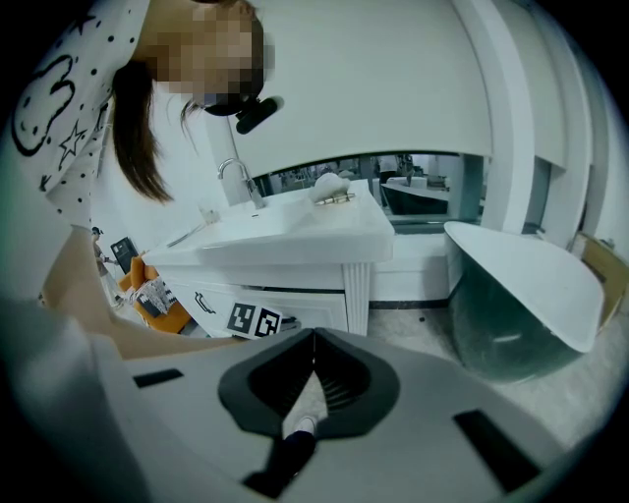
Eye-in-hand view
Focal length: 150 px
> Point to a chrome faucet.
(x=254, y=194)
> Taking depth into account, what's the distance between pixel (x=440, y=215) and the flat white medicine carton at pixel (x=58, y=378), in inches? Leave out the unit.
flat white medicine carton not visible
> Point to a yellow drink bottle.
not in this picture
